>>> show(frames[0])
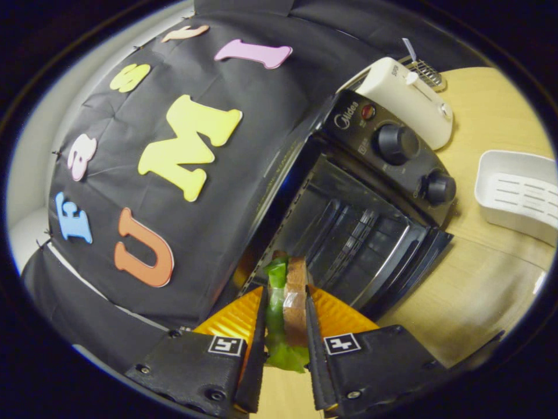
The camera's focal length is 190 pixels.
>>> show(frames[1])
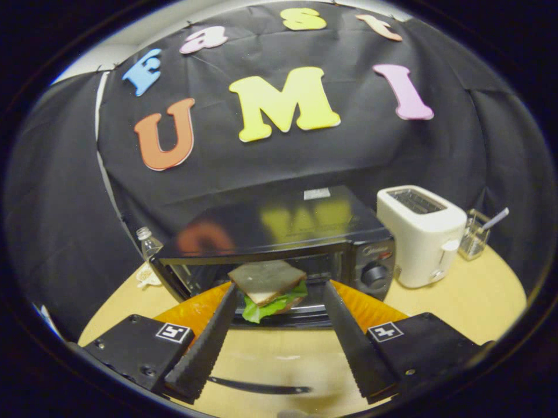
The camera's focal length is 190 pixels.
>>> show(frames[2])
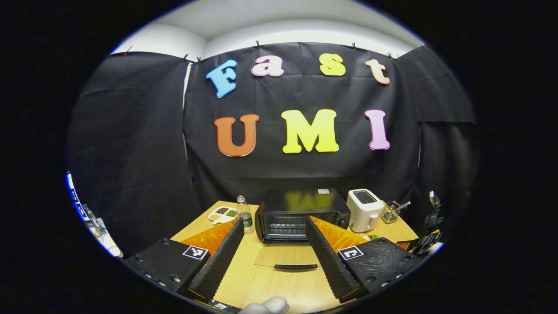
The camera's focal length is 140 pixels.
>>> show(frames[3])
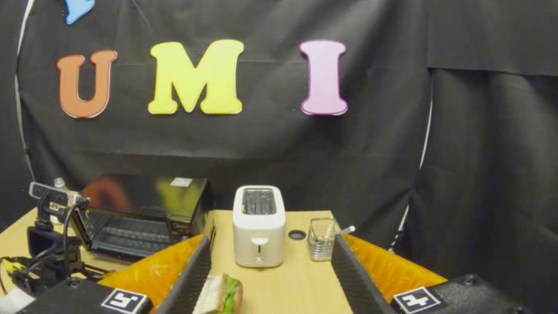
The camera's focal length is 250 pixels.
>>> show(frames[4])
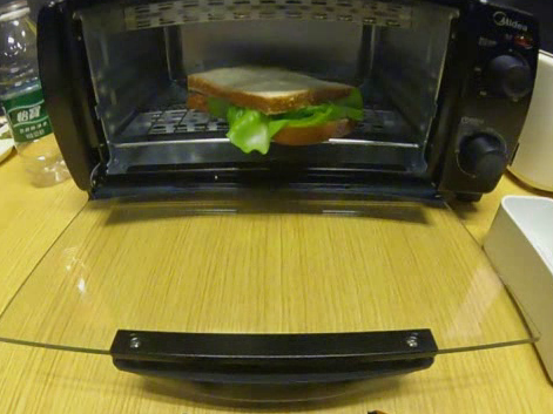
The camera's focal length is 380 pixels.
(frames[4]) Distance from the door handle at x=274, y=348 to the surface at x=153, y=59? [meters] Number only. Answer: 0.339
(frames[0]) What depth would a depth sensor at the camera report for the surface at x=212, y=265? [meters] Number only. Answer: 0.590
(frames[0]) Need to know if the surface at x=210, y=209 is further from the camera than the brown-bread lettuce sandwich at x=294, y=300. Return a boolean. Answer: True
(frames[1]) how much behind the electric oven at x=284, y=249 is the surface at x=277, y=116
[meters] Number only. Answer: 0.380
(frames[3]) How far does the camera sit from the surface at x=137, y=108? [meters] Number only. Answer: 0.798
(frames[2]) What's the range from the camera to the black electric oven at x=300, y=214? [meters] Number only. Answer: 0.405
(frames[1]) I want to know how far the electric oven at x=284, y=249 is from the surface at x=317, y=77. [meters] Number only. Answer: 0.665
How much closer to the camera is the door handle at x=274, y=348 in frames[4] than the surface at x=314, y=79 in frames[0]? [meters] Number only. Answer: 0.333
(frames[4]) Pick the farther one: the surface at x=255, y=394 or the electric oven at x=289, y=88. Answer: electric oven at x=289, y=88
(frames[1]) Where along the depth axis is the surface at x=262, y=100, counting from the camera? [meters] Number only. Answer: 0.550
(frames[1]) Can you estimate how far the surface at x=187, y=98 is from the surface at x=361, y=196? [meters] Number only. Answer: 0.777
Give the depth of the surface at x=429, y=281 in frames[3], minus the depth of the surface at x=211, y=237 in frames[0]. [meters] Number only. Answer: -0.489
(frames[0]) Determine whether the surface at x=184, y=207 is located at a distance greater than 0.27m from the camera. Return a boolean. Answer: True
